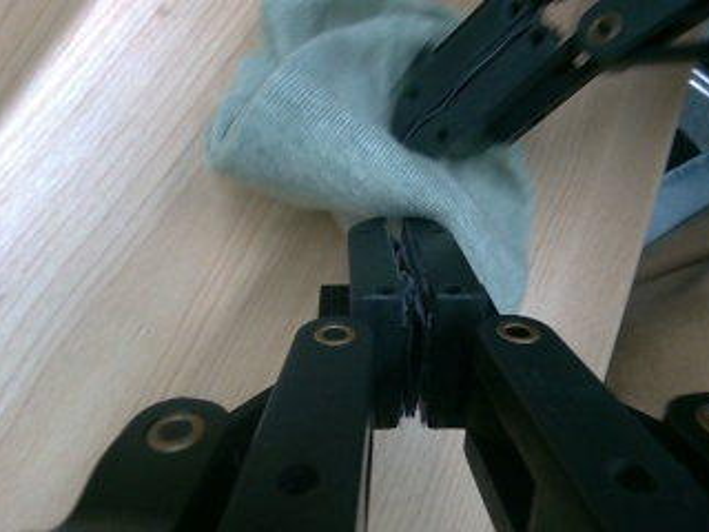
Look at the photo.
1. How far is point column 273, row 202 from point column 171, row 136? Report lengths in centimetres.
roughly 3.0cm
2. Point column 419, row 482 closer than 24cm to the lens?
yes
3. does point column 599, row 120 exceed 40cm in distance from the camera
no
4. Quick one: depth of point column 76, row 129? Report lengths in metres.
The camera is 0.116m from point column 76, row 129.
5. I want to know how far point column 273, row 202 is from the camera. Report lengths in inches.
Around 5.0in.
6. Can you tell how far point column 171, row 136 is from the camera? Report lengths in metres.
Around 0.122m.
